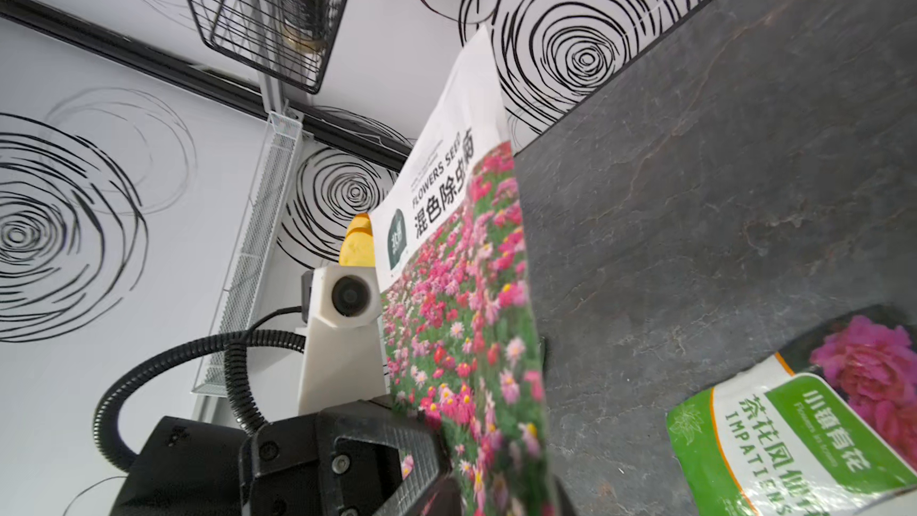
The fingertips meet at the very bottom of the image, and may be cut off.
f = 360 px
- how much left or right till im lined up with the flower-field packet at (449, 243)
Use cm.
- Around 2.0 cm to the left.
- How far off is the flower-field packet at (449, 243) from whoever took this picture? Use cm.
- Roughly 12.8 cm.
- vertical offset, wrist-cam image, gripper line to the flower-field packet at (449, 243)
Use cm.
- 4.4 cm up relative to the gripper axis.
